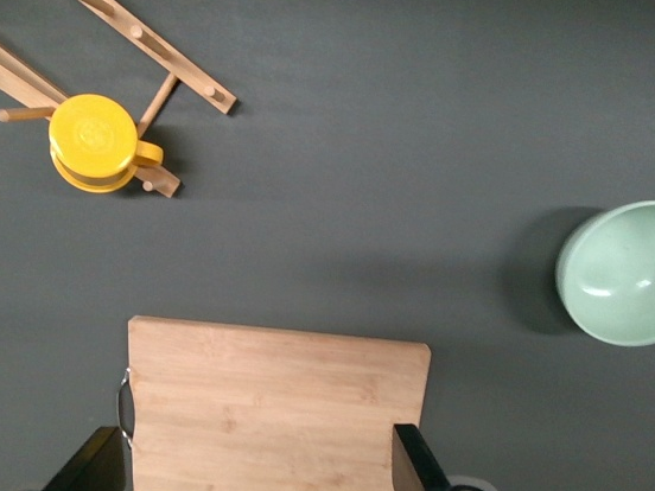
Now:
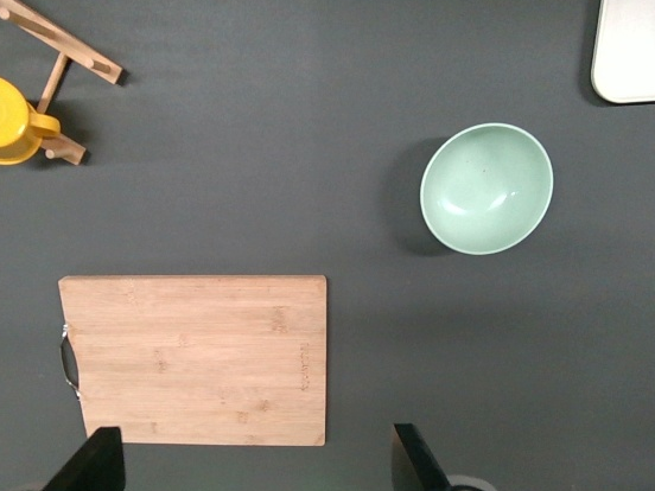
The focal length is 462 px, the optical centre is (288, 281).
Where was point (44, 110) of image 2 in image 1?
[142, 135]
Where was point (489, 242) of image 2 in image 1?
[628, 331]
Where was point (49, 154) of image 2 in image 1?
[147, 186]
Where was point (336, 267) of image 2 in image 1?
[442, 336]
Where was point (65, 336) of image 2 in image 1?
[126, 381]
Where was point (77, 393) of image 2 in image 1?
[130, 443]
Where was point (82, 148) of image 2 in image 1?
[177, 180]
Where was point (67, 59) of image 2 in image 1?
[176, 82]
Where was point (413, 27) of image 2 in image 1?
[570, 84]
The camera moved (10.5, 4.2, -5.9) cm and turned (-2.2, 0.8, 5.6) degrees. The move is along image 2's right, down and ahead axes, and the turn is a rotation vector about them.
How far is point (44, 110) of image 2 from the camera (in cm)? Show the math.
Match in image 1: (142, 135)
Lens distortion: small
Without the rotation = (142, 135) rotated by (2.2, -0.8, -5.6) degrees = (118, 130)
Parallax in x = 118 - 44 = 74 px
Pixels from centre = 118 - 288 = -170 px
Depth = (focal length * move right - pixels from centre * move ahead) / parallax = (462 * 10.5 - (-170) * (-5.9)) / 74 = (4851 - 1003) / 74 = 3848 / 74 = 52.0 cm
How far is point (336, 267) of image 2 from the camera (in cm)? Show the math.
Match in image 1: (442, 336)
Lens distortion: small
Without the rotation = (442, 336) rotated by (2.2, -0.8, -5.6) degrees = (438, 303)
Parallax in x = 438 - 336 = 102 px
Pixels from centre = 438 - 288 = 150 px
Depth = (focal length * move right - pixels from centre * move ahead) / parallax = (462 * 10.5 - 150 * (-5.9)) / 102 = (4851 - (-885)) / 102 = 5736 / 102 = 56.2 cm
